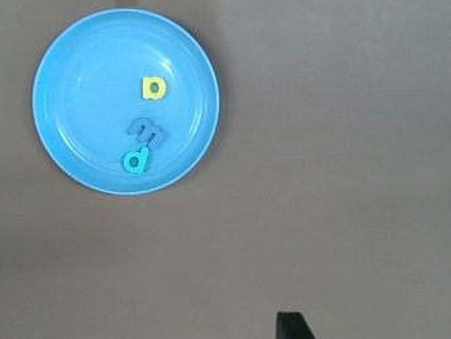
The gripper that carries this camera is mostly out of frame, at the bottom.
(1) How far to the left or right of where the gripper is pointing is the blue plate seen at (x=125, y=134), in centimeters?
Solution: left 3.1 centimeters
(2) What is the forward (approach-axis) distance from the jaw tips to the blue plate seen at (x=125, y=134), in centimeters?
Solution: 39.2 centimeters
